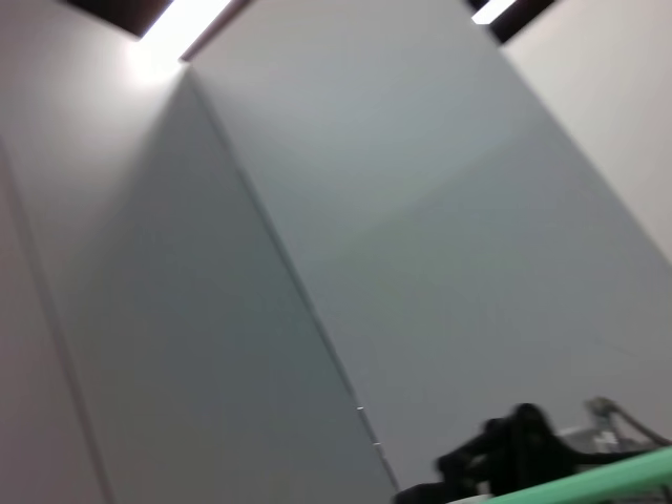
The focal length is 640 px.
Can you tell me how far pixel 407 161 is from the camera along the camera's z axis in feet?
2.803

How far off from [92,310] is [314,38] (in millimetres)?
575

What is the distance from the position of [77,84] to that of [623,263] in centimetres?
65.6

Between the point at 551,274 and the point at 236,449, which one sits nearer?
the point at 236,449

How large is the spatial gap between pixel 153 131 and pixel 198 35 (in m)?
2.644

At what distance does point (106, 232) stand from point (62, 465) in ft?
0.835

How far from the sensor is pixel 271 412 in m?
0.676

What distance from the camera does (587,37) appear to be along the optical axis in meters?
2.925

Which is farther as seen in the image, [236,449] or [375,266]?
[375,266]

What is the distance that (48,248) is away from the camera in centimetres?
56.5

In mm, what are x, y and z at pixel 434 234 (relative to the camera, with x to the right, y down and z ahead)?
(135, -27, 820)

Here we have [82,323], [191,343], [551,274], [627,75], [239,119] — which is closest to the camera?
[82,323]

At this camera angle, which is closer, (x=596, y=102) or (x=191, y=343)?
(x=191, y=343)

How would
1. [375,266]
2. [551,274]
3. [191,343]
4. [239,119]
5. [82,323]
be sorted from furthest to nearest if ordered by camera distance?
[239,119], [375,266], [551,274], [191,343], [82,323]

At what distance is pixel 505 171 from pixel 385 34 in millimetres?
273

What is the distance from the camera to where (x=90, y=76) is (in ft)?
2.621

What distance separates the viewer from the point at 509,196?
30.74 inches

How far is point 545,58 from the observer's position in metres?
3.020

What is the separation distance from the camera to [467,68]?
2.739ft

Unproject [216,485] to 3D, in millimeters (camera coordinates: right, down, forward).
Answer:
(-97, 199, 556)

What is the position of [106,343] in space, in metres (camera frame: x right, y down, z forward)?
(-0.191, 0.076, 0.553)

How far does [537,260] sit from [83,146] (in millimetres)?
526

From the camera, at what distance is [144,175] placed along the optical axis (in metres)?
0.757
